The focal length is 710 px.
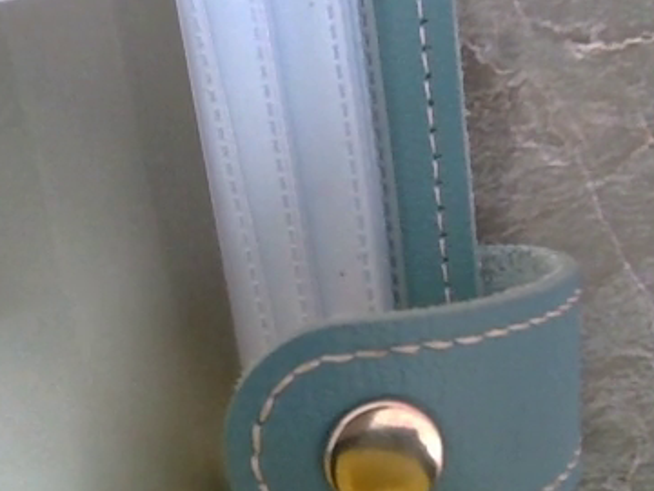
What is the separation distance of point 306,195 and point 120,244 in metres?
0.02

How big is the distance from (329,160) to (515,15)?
0.092ft

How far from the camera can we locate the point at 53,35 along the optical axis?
0.08 metres

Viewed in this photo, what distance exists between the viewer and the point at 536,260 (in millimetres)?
83

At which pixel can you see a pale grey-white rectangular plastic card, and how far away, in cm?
(29, 286), 8.5 cm

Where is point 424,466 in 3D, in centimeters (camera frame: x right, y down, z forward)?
(0.8, 1.8, 5.7)

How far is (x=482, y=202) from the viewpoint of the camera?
8.9cm

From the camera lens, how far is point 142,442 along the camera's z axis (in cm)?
8.7

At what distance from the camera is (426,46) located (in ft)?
0.27

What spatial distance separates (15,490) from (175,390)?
27 millimetres

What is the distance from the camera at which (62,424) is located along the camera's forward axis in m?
0.09

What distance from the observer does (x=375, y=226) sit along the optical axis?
0.08m

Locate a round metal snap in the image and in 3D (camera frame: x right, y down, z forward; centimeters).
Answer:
[384,451], at (0.4, 1.6, 5.6)

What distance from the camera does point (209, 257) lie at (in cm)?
8.2

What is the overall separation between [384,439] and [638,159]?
0.05 meters

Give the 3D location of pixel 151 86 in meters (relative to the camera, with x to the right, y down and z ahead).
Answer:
(-0.020, -0.018, 0.079)
